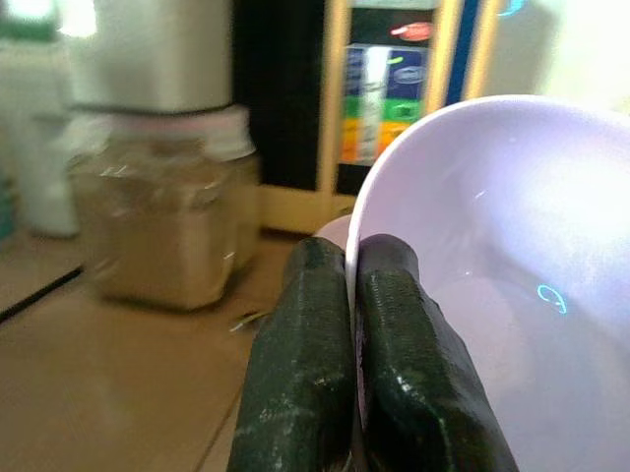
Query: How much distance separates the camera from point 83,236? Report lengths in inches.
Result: The depth is 11.0 inches.
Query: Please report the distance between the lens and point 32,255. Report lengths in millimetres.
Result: 371 millimetres or so.
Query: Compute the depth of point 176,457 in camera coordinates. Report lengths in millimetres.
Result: It's 200 millimetres away.
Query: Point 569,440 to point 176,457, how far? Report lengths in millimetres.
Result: Approximately 175 millimetres.
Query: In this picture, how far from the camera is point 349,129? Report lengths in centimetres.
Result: Point 349,129 sits about 35.1 centimetres away.
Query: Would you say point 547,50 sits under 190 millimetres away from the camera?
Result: no
